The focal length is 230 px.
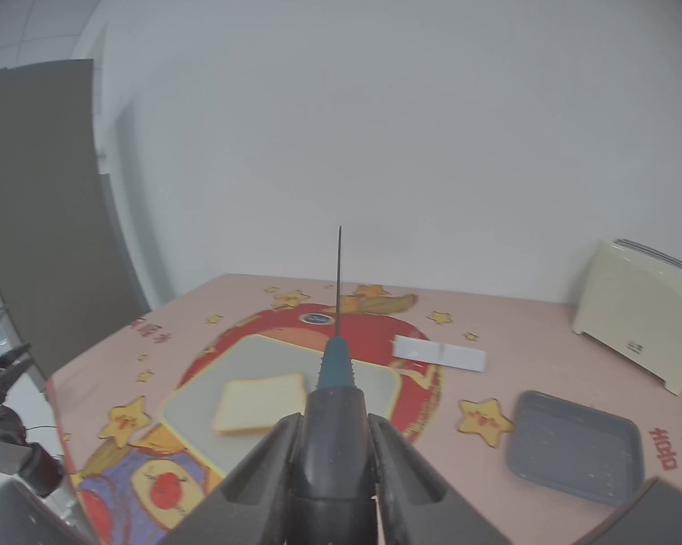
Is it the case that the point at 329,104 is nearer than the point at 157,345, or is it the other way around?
the point at 157,345

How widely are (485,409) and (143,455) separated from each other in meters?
0.370

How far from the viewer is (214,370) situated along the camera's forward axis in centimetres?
26.1

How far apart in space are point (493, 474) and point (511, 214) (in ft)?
1.279

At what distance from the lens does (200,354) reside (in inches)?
11.37

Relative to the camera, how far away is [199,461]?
158 millimetres

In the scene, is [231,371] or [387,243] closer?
[231,371]

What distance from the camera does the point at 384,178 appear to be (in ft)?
1.526

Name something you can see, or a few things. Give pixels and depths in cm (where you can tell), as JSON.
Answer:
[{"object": "grey plate", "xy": [576, 447]}, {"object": "white knife sheath", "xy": [438, 352], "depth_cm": 25.9}, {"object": "cream toaster", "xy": [645, 312]}]

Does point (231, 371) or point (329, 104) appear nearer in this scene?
point (231, 371)

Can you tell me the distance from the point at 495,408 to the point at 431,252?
34.2cm

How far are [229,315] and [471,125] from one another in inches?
20.40

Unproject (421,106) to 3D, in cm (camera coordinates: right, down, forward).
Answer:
(14.2, -29.9, 36.0)

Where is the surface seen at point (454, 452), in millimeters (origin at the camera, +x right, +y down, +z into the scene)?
(102, 156, 156)

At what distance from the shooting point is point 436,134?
0.369 meters

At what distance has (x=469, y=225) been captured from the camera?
40.9 cm

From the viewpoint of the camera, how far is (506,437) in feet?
0.515

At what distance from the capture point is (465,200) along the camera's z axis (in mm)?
393
